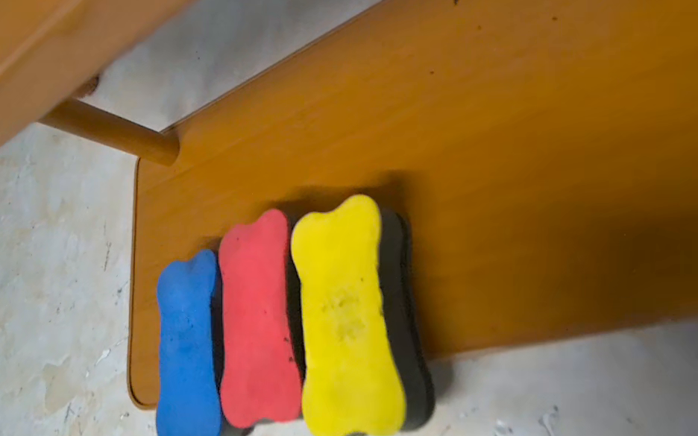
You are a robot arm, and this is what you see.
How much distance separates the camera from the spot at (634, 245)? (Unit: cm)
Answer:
15 cm
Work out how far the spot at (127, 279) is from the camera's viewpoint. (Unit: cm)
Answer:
28 cm
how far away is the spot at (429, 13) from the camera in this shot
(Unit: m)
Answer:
0.20 m
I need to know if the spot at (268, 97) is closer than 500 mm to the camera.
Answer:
Yes
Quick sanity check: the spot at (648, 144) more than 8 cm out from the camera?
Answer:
Yes
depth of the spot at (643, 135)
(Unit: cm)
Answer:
15 cm
